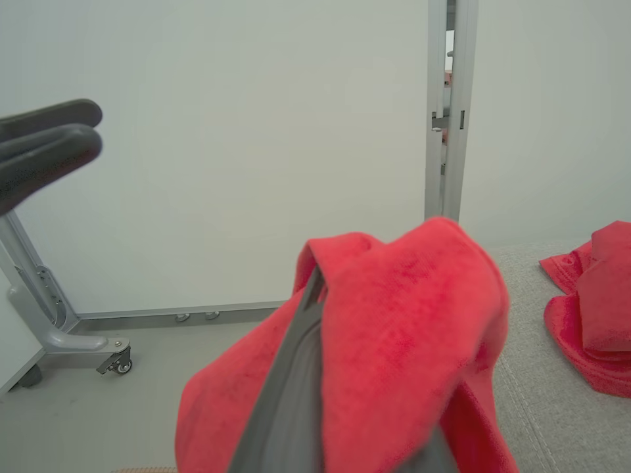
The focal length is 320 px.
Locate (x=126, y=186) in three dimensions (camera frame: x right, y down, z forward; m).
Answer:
(-0.399, -0.107, 0.693)

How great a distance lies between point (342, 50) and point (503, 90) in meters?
0.30

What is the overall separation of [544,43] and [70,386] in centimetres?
119.4

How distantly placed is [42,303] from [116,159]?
0.43 meters

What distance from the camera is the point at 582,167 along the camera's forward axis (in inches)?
23.66

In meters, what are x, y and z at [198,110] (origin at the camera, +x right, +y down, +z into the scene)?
(-0.220, -0.239, 0.616)

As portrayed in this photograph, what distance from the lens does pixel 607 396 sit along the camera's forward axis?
0.22 metres

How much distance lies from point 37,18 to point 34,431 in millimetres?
796

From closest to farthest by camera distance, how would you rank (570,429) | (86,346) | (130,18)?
(570,429), (130,18), (86,346)

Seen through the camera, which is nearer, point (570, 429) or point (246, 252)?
point (570, 429)

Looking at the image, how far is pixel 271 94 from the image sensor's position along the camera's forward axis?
1.950 feet

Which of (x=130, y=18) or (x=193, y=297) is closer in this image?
(x=130, y=18)

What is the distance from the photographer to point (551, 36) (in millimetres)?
508

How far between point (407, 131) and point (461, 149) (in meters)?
0.11

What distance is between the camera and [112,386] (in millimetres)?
730

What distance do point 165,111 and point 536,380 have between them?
693 millimetres

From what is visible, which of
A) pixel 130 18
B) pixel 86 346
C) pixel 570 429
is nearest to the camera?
pixel 570 429

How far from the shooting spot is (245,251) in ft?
2.46

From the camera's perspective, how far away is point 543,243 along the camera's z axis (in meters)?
0.41

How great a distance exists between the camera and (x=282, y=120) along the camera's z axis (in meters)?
0.61

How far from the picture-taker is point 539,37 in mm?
512

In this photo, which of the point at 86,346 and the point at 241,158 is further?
the point at 86,346

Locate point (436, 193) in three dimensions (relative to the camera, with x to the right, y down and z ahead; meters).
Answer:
(0.252, -0.089, 0.657)
